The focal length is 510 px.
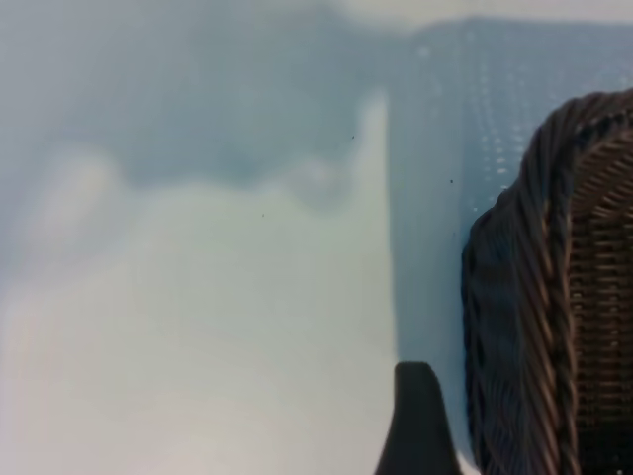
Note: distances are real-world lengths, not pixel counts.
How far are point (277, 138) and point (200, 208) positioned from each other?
41 mm

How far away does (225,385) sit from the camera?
206mm

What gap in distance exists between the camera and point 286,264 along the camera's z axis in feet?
0.680

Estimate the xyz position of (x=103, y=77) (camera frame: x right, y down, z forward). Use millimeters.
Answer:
(-83, -57, 197)

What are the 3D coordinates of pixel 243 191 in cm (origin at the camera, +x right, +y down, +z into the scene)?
(-3.1, -1.4, 20.4)

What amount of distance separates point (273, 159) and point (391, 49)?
0.066 m

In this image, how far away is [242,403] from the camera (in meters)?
0.208

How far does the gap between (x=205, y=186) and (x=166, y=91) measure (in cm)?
4.0

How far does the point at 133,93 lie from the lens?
0.652 feet

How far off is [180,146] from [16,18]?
0.075 metres

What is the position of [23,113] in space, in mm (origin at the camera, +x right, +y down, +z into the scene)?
(-112, -42, 193)

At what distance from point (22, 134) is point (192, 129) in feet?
0.204

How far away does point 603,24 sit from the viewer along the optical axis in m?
0.223

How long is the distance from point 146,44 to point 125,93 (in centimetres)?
2.1

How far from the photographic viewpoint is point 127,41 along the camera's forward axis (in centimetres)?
19.8

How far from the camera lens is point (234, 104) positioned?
20.4 cm

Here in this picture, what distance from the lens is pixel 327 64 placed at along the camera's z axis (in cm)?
20.7

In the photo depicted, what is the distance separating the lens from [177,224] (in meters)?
0.201
